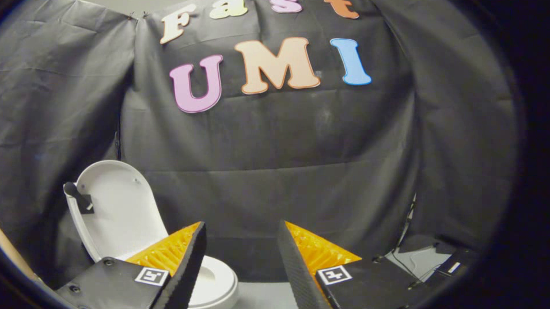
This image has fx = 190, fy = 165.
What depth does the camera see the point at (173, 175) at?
80.5 cm

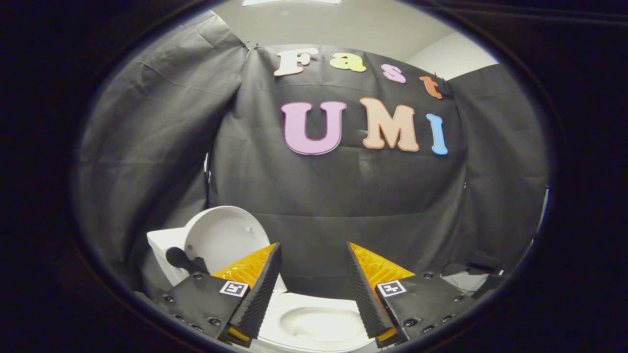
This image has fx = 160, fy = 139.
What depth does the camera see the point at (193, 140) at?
47.8 cm

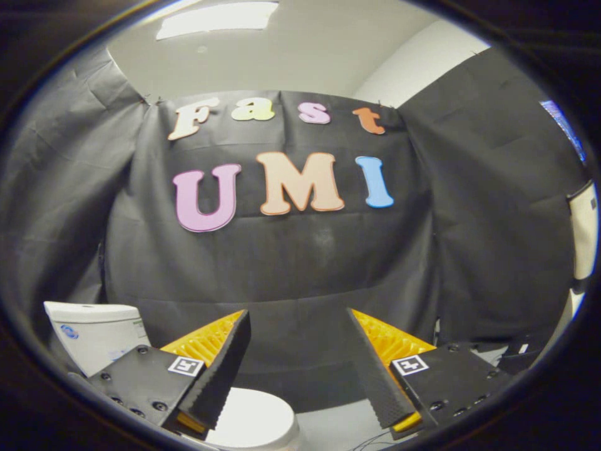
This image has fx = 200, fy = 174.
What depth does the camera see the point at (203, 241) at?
71.1 cm

